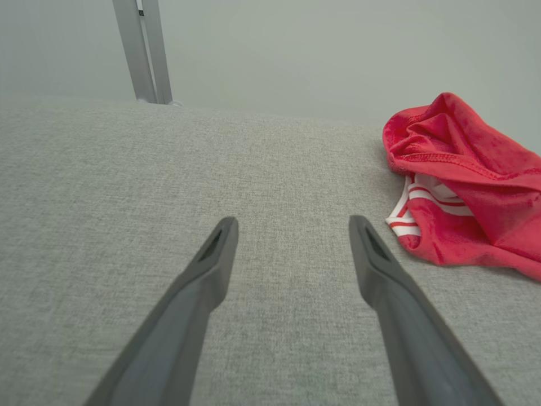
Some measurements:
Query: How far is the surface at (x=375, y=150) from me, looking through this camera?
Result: About 26.5 centimeters.
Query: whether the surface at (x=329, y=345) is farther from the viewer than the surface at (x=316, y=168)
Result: Nope.
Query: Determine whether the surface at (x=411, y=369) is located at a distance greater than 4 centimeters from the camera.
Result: Yep.
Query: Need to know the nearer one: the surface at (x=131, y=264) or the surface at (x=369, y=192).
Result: The surface at (x=131, y=264).
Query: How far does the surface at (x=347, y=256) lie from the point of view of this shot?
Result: About 16.2 centimeters.
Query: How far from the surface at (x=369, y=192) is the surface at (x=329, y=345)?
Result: About 12.3 centimeters.
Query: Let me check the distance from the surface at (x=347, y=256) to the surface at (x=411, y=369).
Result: About 10.4 centimeters.
